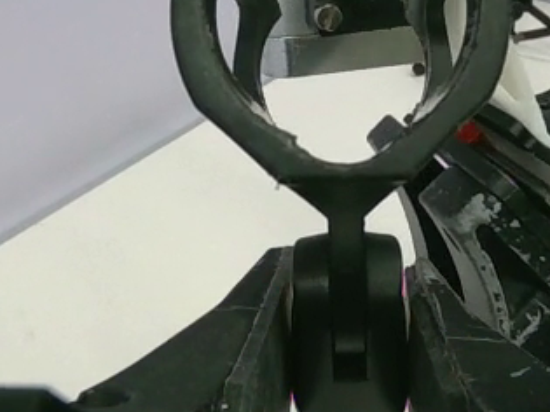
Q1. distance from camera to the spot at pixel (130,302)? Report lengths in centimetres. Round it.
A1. 49 centimetres

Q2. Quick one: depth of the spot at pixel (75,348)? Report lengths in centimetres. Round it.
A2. 47 centimetres

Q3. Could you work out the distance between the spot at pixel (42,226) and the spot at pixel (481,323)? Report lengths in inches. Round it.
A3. 21 inches

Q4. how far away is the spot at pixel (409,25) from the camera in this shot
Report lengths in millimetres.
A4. 146 millimetres

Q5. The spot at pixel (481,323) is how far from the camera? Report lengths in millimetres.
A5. 100 millimetres

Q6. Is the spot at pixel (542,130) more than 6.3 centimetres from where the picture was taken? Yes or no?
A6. yes

